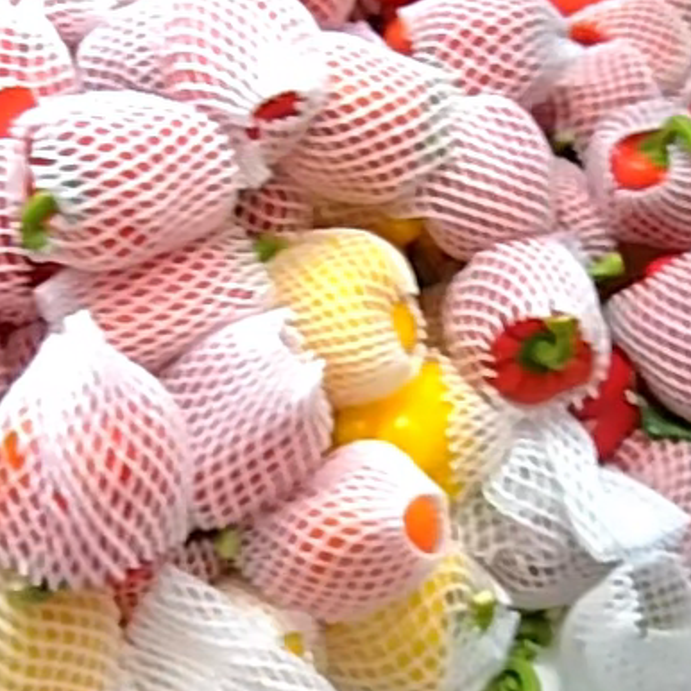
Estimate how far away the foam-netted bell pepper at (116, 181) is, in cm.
51.2
